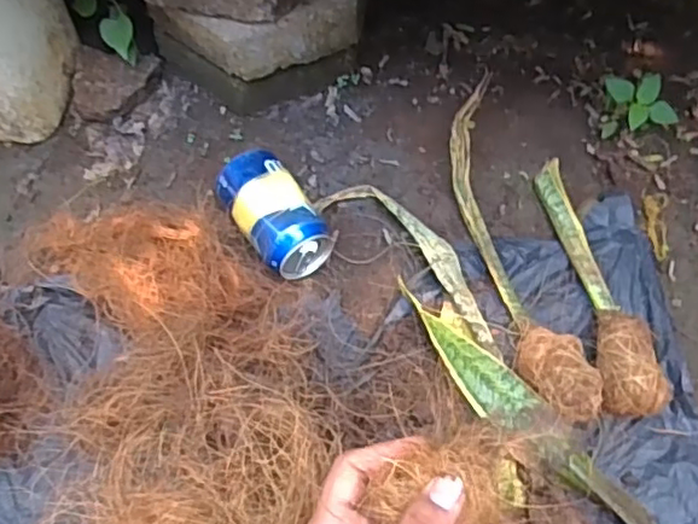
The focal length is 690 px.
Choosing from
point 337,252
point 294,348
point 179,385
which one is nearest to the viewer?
point 179,385

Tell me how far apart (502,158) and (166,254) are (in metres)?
0.331

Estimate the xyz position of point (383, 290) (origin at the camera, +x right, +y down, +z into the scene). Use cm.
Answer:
(3.1, 2.6, 62.4)

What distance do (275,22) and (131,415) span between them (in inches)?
13.73

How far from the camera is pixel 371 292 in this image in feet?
2.043

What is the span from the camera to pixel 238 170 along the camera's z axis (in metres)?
0.612

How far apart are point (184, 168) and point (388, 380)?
0.303 metres

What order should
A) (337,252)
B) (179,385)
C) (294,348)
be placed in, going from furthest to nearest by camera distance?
(337,252) → (294,348) → (179,385)

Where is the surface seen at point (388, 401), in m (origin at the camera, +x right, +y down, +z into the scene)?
(0.032, 0.115, 0.565)

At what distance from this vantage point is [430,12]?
29.49 inches

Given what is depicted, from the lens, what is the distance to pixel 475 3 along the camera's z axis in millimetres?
745

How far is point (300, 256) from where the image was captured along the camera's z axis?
59.2 cm

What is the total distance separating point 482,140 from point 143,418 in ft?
1.334

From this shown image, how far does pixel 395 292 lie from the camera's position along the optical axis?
0.616m

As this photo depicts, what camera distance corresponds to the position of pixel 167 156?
70.0cm

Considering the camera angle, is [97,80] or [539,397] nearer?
[539,397]

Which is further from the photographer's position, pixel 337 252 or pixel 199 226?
pixel 337 252

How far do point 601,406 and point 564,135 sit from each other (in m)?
0.272

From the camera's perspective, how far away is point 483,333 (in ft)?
1.929

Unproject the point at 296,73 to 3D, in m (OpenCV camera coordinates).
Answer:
(-0.051, -0.185, 0.669)

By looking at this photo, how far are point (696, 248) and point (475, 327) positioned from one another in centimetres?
21.7

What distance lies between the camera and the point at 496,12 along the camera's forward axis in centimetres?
73.5

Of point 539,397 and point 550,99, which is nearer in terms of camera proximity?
point 539,397
